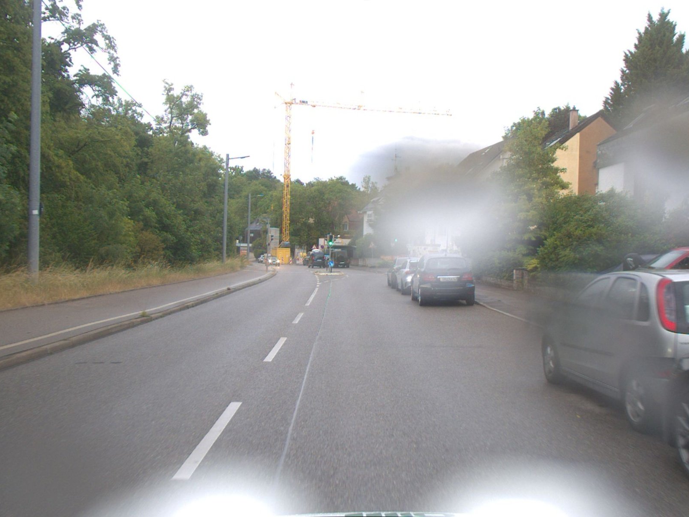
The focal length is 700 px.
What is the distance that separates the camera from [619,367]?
6735 millimetres

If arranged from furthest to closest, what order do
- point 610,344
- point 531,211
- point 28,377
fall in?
1. point 531,211
2. point 28,377
3. point 610,344

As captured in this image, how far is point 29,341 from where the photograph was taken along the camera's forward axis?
11.6 metres

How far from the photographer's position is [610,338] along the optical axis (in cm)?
697

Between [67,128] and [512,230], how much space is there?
26745mm

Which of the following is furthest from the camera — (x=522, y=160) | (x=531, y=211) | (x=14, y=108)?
(x=522, y=160)

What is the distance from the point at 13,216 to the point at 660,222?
68.2 feet

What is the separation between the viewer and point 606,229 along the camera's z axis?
75.1 ft

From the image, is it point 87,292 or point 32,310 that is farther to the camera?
point 87,292

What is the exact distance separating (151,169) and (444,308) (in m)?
46.3

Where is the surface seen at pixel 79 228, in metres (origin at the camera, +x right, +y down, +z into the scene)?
(-10.50, -1.15, 27.83)

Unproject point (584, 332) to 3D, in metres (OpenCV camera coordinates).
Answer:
(2.65, 0.78, 7.62)

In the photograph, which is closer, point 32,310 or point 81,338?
point 81,338

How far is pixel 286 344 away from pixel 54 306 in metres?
8.82

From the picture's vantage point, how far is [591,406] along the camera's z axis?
7.46 metres

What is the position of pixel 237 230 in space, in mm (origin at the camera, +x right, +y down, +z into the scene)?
(-10416, -2580, 67792)

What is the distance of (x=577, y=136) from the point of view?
163 ft

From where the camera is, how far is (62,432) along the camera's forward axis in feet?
20.5

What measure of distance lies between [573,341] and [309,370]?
3.68 m

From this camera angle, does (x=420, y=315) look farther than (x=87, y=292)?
No

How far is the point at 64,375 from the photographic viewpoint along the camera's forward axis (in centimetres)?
923

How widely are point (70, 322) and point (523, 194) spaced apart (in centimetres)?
2611

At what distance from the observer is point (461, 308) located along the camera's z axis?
67.9 feet
